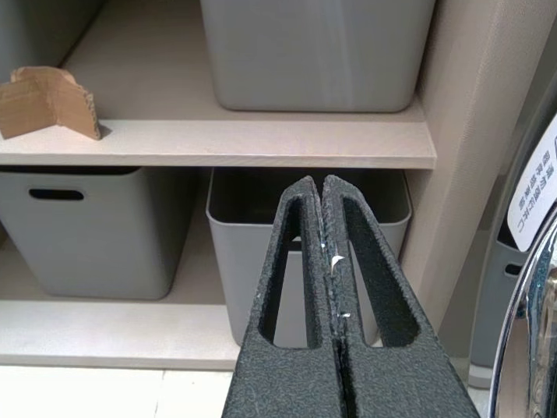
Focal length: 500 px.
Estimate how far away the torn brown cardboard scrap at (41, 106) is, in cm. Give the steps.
Actual size ≈ 6.8 cm
Endpoints: (41, 66), (41, 128)
Size in the image = 128 − 66 = 62 px
Depth = focal length × actual size / size in the image = 500 × 6.8 / 62 = 54.8 cm
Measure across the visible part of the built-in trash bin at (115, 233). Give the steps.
Actual size ≈ 28.4 cm
Endpoints: (8, 233), (186, 233)
Size in the image = 186 − 8 = 178 px
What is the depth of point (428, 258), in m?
0.545
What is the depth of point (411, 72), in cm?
53.5
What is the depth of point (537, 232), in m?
0.284
